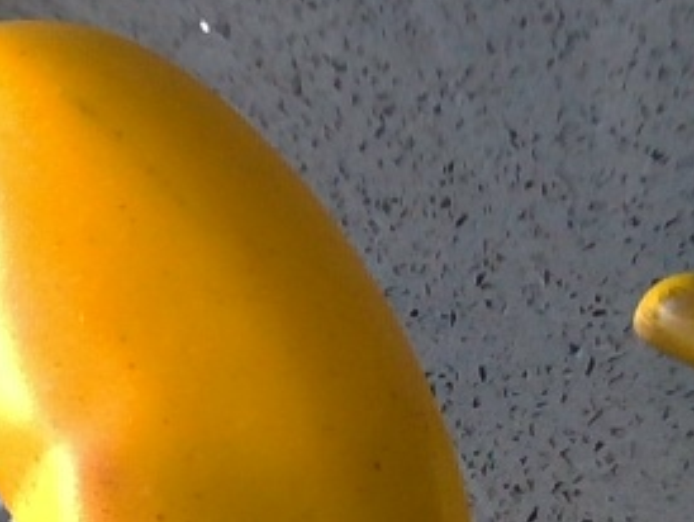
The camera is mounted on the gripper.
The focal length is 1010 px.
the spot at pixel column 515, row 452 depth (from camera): 0.218 meters
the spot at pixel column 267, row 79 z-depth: 0.262 meters
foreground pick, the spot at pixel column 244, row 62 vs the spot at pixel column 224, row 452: the spot at pixel column 224, row 452
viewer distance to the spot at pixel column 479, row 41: 0.247 meters
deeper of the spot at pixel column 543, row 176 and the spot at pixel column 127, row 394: the spot at pixel column 543, row 176
